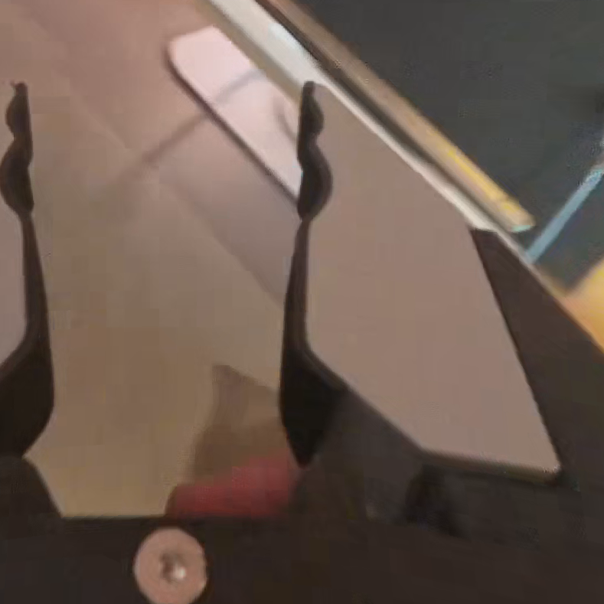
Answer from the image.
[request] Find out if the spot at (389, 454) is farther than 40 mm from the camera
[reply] yes
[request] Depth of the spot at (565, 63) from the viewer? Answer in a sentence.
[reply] From the lens, the spot at (565, 63) is about 299 mm away.
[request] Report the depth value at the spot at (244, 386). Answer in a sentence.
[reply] From where the picture was taken, the spot at (244, 386) is about 295 mm away.
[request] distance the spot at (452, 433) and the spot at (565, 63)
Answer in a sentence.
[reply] The 3D distance between the spot at (452, 433) and the spot at (565, 63) comes to 278 mm.
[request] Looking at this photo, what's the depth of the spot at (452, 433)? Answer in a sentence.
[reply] The spot at (452, 433) is at a depth of 74 mm.
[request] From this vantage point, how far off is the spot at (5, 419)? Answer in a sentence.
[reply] The spot at (5, 419) appears at a camera distance of 69 mm.
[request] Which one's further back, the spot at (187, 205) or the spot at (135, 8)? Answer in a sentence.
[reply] Measured from the camera, the farther of the spot at (187, 205) and the spot at (135, 8) is the spot at (135, 8).
